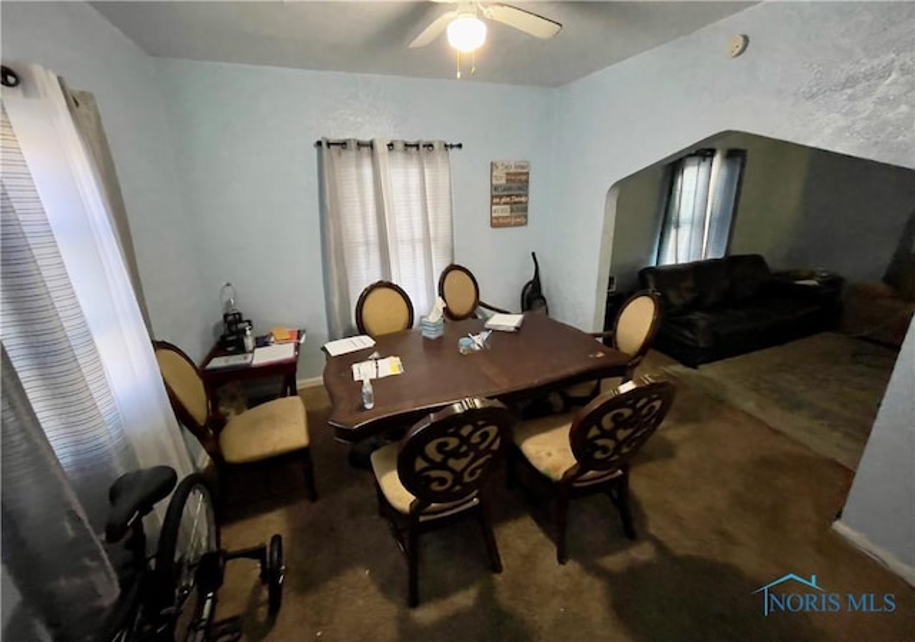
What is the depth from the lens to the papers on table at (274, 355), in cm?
256.2
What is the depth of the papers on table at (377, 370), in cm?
193.5
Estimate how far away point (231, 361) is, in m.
2.436
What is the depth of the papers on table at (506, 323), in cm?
251.8
